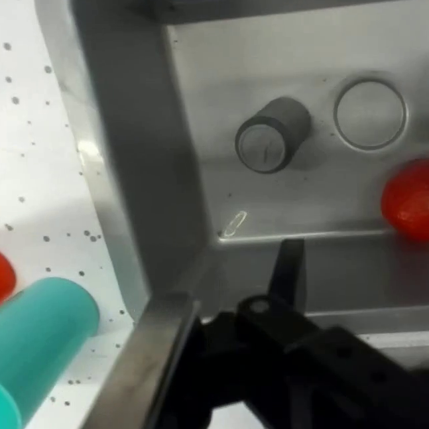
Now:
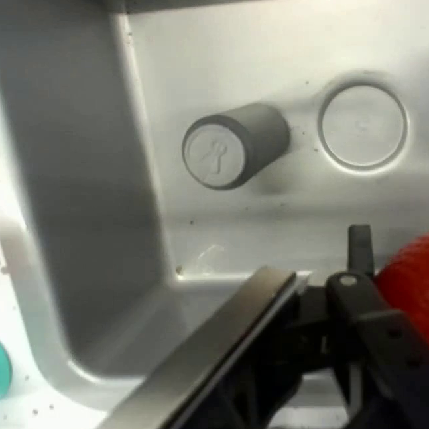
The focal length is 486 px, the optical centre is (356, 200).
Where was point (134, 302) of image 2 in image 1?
[191, 261]
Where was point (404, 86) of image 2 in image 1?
[404, 83]
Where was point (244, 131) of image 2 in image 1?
[284, 128]
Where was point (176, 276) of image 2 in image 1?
[218, 238]
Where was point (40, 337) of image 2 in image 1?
[131, 289]
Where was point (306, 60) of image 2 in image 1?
[323, 61]
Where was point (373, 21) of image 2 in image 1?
[378, 30]
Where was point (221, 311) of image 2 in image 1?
on the gripper
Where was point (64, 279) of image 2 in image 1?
[146, 244]
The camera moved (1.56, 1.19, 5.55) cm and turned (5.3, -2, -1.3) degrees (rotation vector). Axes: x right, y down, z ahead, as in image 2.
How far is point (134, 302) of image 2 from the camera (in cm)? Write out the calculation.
Same point in image 1: (191, 261)
Lens distortion: small
With the camera's turn undone = (191, 261) rotated by (-5.3, 2, 1.3) degrees = (205, 303)
Disparity in x = 205 - 134 = 71 px
Pixels from centre = 205 - 356 = -151 px
Depth = (focal length * move right - pixels from centre * move ahead) / disparity = (486 * 1.56 - (-151) * 5.55) / 71 = (758.16 - (-838.05)) / 71 = 1596.21 / 71 = 22.5 cm
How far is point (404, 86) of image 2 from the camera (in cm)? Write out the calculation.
Same point in image 1: (404, 83)
Lens distortion: small
With the camera's turn undone = (404, 83) rotated by (-5.3, 2, 1.3) degrees = (422, 131)
Disparity in y = 131 - 86 = 45 px
Pixels from centre = 131 - 200 = -69 px
Depth = (focal length * move down - pixels from centre * move ahead) / disparity = (486 * 1.19 - (-69) * 5.55) / 45 = (578.34 - (-382.95)) / 45 = 961.29 / 45 = 21.4 cm
